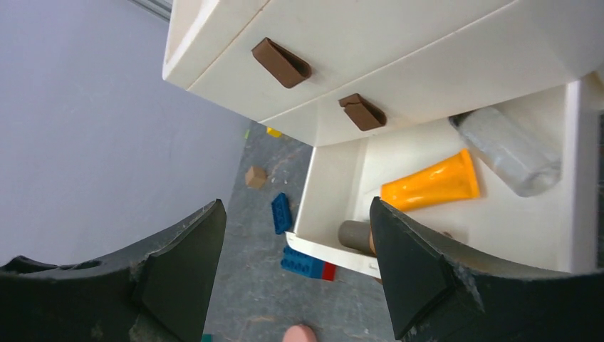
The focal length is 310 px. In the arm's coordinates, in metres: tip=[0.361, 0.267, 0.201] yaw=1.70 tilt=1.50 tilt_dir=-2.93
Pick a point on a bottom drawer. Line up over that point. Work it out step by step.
Bottom drawer: at (535, 231)
Going straight down, the gripper lands at: (473, 269)
Error right in the image ≈ 0.050 m
Error up in the image ≈ 0.016 m
Image right, in the arm's axes = (cos(yaw), sin(yaw)) = (cos(1.70), sin(1.70)) = (-0.129, 0.992)
Image up, in the arm's axes = (-sin(yaw), cos(yaw)) = (-0.992, -0.129)
Move = error right × image right + error up × image up = 0.050 × (-0.129, 0.992) + 0.016 × (-0.992, -0.129) = (-0.022, 0.048) m
Goal = tip + move = (0.361, 0.267) + (-0.022, 0.048) = (0.339, 0.315) m
Distance to move = √((-0.022)² + 0.048²) = 0.053 m
Lined up before the move (within 0.02 m)? 0.053 ≥ 0.02, so no
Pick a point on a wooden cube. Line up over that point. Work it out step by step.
Wooden cube: at (254, 174)
Going straight down, the gripper lands at: (473, 269)
Error right in the image ≈ -0.339 m
Error up in the image ≈ 0.249 m
Image right, in the arm's axes = (cos(yaw), sin(yaw)) = (cos(1.70), sin(1.70)) = (-0.129, 0.992)
Image up, in the arm's axes = (-sin(yaw), cos(yaw)) = (-0.992, -0.129)
Move = error right × image right + error up × image up = -0.339 × (-0.129, 0.992) + 0.249 × (-0.992, -0.129) = (-0.203, -0.368) m
Goal = tip + move = (0.361, 0.267) + (-0.203, -0.368) = (0.158, -0.101) m
Distance to move = √((-0.203)² + (-0.368)²) = 0.420 m
Lined up before the move (within 0.02 m)? 0.420 ≥ 0.02, so no
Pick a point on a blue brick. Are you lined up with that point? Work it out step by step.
Blue brick: at (282, 214)
Going straight down, the gripper lands at: (473, 269)
Error right in the image ≈ -0.265 m
Error up in the image ≈ 0.145 m
Image right, in the arm's axes = (cos(yaw), sin(yaw)) = (cos(1.70), sin(1.70)) = (-0.129, 0.992)
Image up, in the arm's axes = (-sin(yaw), cos(yaw)) = (-0.992, -0.129)
Move = error right × image right + error up × image up = -0.265 × (-0.129, 0.992) + 0.145 × (-0.992, -0.129) = (-0.110, -0.282) m
Goal = tip + move = (0.361, 0.267) + (-0.110, -0.282) = (0.251, -0.015) m
Distance to move = √((-0.110)² + (-0.282)²) = 0.303 m
Lined up (within 0.02 m)? 0.303 ≥ 0.02, so no
